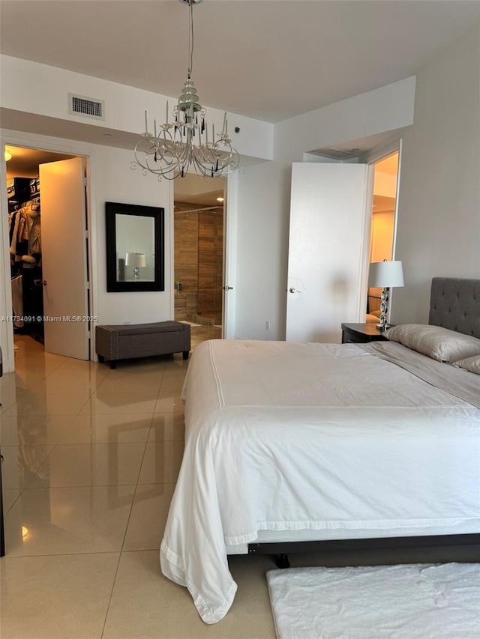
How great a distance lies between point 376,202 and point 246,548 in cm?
651

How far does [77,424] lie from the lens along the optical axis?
323cm

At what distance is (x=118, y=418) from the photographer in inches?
132

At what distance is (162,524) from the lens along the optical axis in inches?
79.6

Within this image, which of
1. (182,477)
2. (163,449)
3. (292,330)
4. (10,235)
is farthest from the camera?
(10,235)

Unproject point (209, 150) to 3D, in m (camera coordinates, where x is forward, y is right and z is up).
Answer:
(2.99, -0.22, 1.21)

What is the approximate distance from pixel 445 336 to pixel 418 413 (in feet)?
3.94

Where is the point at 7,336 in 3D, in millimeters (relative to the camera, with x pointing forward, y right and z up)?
(4516, -2502, -185)

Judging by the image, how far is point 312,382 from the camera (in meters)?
2.11

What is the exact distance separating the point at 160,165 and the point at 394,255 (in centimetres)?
291

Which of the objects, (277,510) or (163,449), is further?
(163,449)

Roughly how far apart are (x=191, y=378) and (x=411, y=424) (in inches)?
48.8

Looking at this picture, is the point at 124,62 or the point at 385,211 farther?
the point at 385,211

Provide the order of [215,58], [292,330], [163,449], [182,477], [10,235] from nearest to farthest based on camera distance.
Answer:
1. [182,477]
2. [163,449]
3. [215,58]
4. [292,330]
5. [10,235]

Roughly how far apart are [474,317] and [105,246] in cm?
398

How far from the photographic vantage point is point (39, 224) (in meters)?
6.50

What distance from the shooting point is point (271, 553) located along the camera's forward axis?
1.63m

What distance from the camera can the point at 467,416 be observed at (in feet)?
5.53

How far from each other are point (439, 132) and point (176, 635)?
3.89 m

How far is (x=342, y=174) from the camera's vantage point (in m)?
4.80

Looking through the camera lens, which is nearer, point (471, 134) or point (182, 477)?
point (182, 477)

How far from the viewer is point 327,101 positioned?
4676 mm

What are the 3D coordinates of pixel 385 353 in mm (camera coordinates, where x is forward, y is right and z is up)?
(2857, 992, -235)
